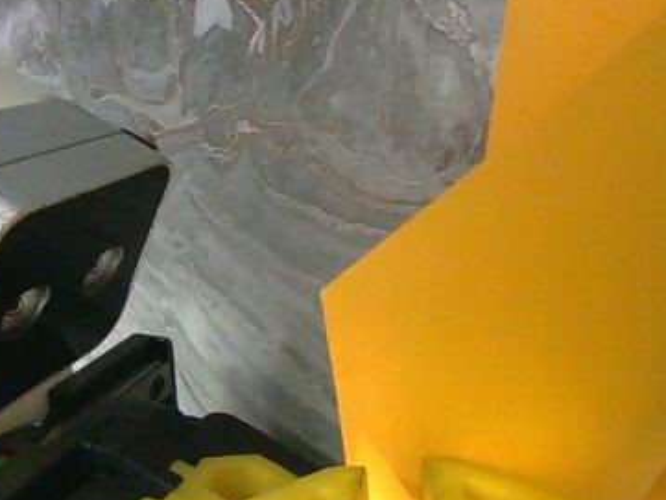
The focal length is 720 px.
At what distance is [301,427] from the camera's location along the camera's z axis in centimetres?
17.7

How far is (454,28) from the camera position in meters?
0.12

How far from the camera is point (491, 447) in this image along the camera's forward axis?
0.09 meters

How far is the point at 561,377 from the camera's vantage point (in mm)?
84

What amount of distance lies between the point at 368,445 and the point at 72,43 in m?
0.24

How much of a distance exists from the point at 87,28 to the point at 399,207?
185 millimetres

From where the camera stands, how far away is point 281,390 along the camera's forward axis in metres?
0.18

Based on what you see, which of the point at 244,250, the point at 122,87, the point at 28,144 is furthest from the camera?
the point at 122,87

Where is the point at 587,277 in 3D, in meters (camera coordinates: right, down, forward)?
(0.029, 0.003, 0.081)

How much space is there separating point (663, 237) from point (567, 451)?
2.9cm

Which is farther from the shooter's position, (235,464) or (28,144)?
(235,464)

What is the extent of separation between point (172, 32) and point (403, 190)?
11.1 cm

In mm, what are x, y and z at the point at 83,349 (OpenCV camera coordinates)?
(-45, 18, 136)

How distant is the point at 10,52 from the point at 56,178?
0.30 metres

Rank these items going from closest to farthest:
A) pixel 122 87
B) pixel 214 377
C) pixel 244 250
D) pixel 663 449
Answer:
pixel 663 449, pixel 244 250, pixel 214 377, pixel 122 87

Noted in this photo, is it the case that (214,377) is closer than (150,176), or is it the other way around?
(150,176)

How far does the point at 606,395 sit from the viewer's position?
83 mm

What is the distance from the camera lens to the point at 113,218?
117 millimetres

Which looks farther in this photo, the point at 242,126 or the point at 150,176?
the point at 242,126

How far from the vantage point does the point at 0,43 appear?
0.38 meters

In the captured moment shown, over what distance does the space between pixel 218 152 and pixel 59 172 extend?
0.310 ft

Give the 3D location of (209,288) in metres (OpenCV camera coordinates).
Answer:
(-0.035, 0.011, 0.210)

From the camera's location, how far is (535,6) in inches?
4.07
